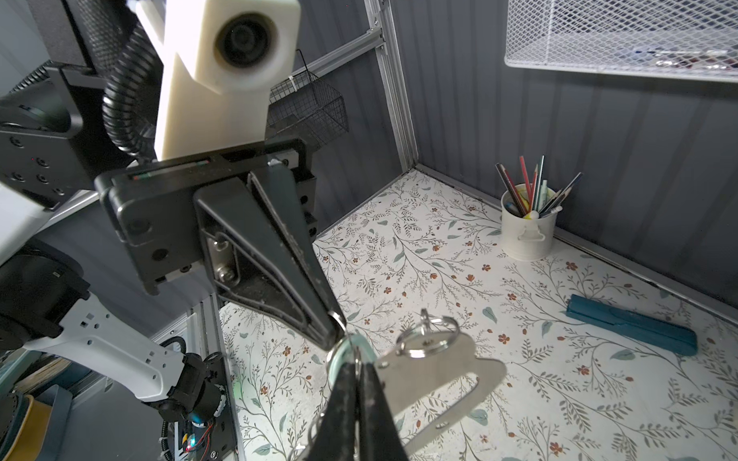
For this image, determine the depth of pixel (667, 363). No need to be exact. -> 0.40m
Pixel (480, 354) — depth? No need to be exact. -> 0.47m
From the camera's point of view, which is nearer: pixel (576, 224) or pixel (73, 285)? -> pixel (73, 285)
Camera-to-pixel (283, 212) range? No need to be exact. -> 0.12m
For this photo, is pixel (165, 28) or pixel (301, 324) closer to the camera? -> pixel (165, 28)
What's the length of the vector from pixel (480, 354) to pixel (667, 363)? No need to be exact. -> 0.24m
